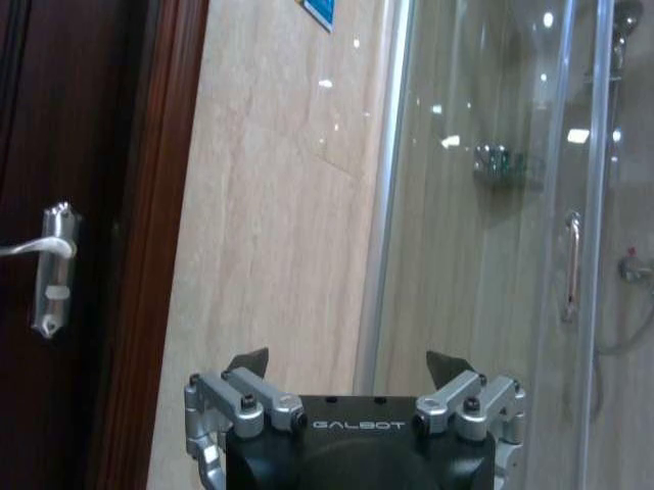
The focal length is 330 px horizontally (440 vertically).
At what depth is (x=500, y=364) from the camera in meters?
0.67

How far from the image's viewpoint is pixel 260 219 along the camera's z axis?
625mm

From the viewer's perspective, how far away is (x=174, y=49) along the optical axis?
488 mm

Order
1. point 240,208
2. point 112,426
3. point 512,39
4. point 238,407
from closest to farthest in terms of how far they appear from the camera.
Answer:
point 238,407
point 112,426
point 240,208
point 512,39

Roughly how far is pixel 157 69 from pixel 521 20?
2.391ft

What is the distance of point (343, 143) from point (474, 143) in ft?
0.98

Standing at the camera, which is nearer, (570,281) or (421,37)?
(570,281)

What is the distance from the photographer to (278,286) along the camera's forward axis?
26.10 inches

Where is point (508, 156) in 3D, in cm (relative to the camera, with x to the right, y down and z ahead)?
(37.4, -14.6, 70.3)

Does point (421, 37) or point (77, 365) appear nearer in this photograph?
point (77, 365)

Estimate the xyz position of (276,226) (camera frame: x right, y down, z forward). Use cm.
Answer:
(-10.9, -3.3, 65.1)

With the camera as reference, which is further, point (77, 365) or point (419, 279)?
point (419, 279)

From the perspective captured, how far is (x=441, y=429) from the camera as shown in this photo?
0.12 m

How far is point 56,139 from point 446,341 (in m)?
0.76

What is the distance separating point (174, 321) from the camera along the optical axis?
521 mm

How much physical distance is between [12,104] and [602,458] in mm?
1686

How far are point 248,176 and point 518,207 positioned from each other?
54.0 cm

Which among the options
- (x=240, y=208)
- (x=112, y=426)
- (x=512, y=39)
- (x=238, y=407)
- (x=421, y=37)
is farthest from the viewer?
(x=421, y=37)

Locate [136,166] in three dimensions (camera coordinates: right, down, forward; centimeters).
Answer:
(-28.0, -8.8, 47.3)

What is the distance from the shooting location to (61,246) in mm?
476

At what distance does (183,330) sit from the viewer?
53.2cm

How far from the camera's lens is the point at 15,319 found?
464 mm

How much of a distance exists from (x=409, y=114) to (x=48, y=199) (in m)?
0.76
